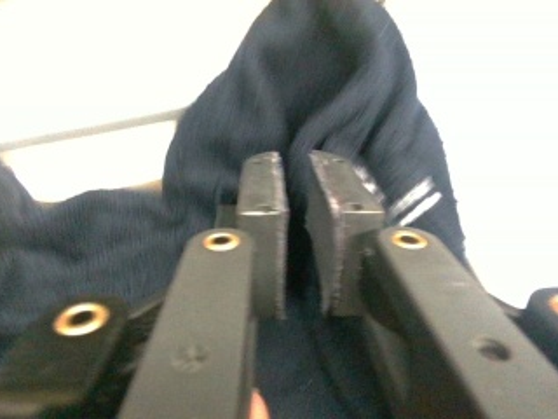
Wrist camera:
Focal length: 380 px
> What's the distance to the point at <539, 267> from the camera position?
approximately 21.7 cm
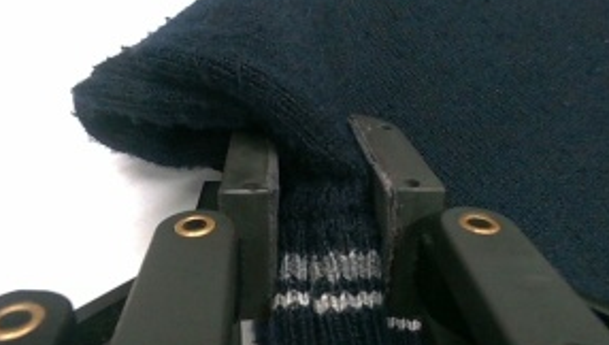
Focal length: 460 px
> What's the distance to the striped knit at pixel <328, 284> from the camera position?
approximately 9.1 cm
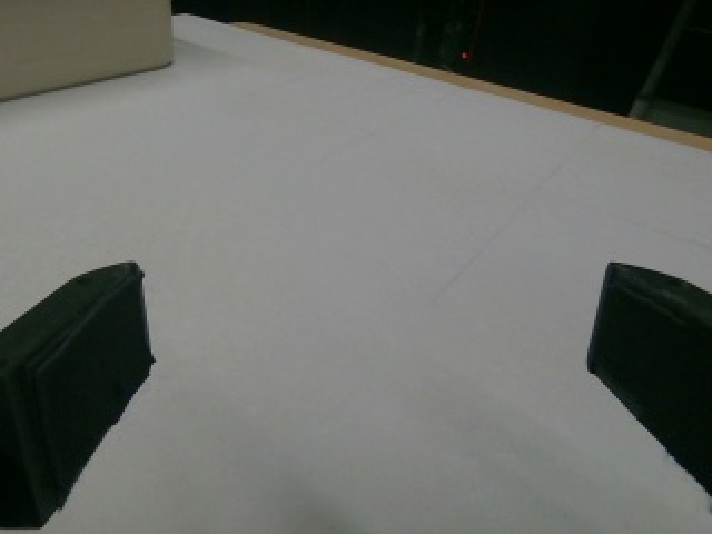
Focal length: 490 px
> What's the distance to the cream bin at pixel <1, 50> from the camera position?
approximately 32.5 cm
